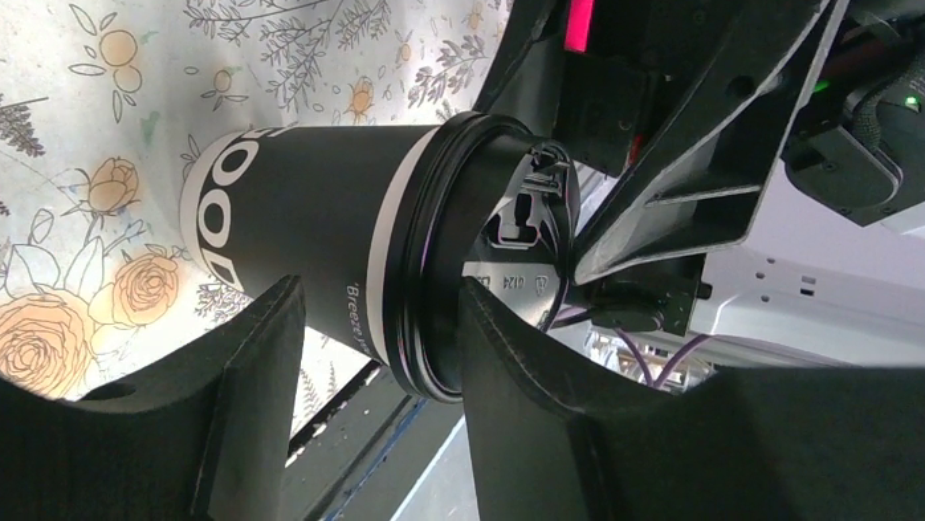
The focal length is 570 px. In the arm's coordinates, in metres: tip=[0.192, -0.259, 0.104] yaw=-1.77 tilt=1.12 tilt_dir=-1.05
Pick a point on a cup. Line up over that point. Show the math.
Cup: at (289, 223)
Going straight down, the gripper lands at: (380, 280)
Error right in the picture ≈ 0.004 m
Error up in the picture ≈ 0.009 m
Picture right, in the arm's axes = (cos(yaw), sin(yaw)) = (cos(-1.77), sin(-1.77)) = (-0.198, -0.980)
Picture up, in the arm's axes = (-sin(yaw), cos(yaw)) = (0.980, -0.198)
Move = error right * picture right + error up * picture up = 0.004 * (-0.198, -0.980) + 0.009 * (0.980, -0.198) = (0.008, -0.006) m
Target = tip + move = (0.192, -0.259) + (0.008, -0.006) = (0.200, -0.265) m
Distance to move = sqrt(0.008^2 + (-0.006)^2) = 0.010 m
Lined up to begin with (within 0.02 m)? 0.010 < 0.02, so yes
